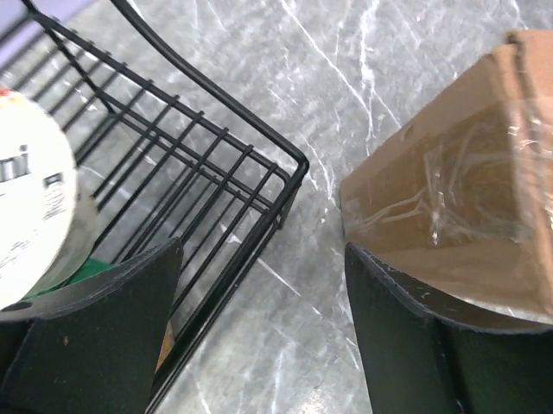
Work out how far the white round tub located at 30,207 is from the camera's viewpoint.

roughly 12.8 centimeters

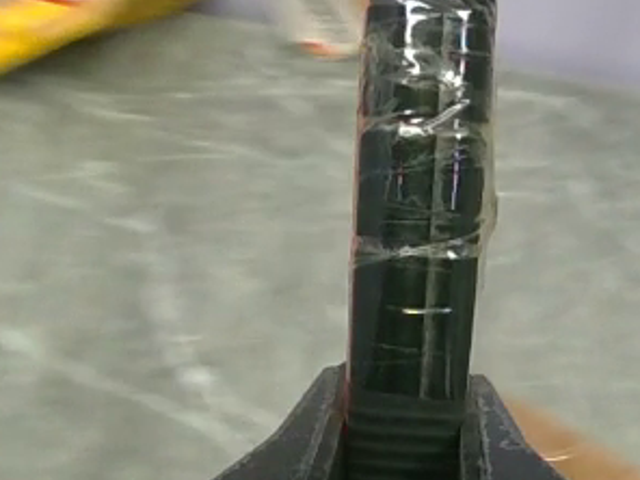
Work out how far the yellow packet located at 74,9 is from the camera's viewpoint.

roughly 69.3 centimeters

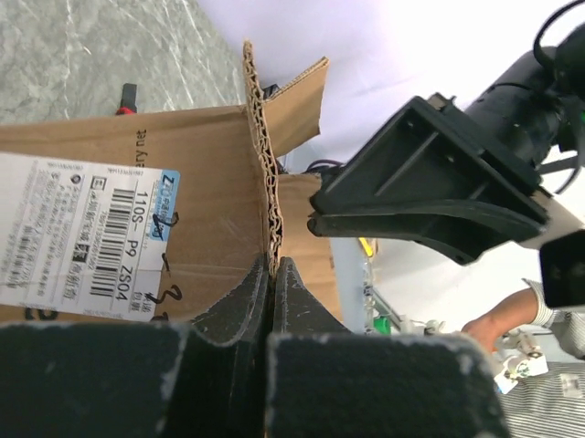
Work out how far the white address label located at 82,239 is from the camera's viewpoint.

roughly 17.1 centimeters

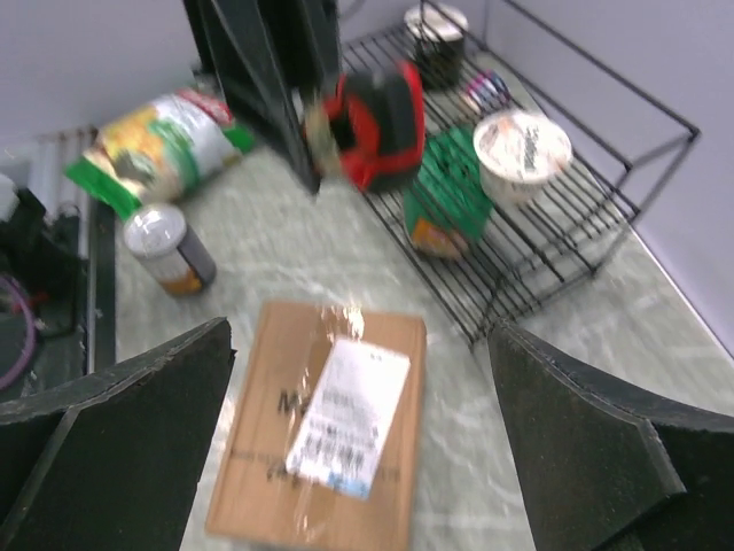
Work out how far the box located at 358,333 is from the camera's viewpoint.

roughly 45.1 centimeters

